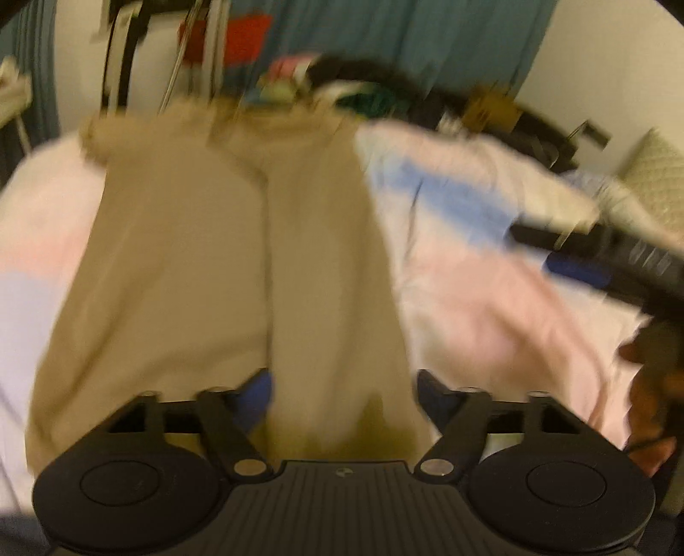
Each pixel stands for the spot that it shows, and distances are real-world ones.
Distance (the spot at pixel [183, 261], the spot at pixel [130, 89]) = 152.9 cm
measured distance the spot at pixel [317, 194] to the spot at pixel [240, 307] = 18.2 cm
proximity winner the spot at pixel [183, 261] vs the spot at pixel [130, 89] = the spot at pixel [183, 261]
camera range to the spot at pixel [317, 194] = 35.9 cm
